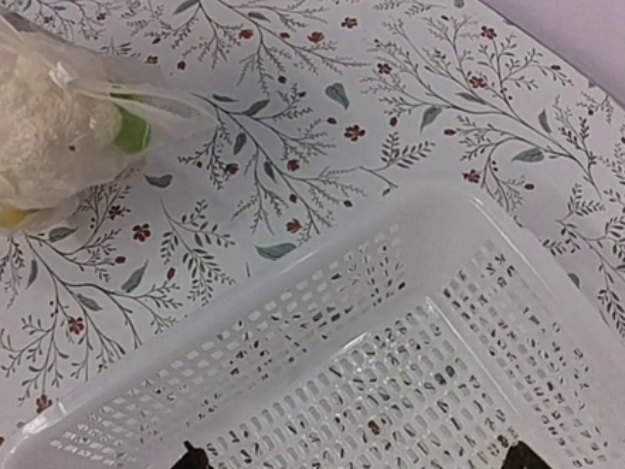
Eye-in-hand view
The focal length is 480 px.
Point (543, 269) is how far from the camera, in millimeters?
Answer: 243mm
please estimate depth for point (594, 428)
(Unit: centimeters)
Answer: 24.4cm
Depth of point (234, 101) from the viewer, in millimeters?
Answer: 436mm
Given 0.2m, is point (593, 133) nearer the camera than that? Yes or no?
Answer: No
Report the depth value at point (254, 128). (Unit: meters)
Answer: 0.422m
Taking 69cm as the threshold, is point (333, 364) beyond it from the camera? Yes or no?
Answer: No
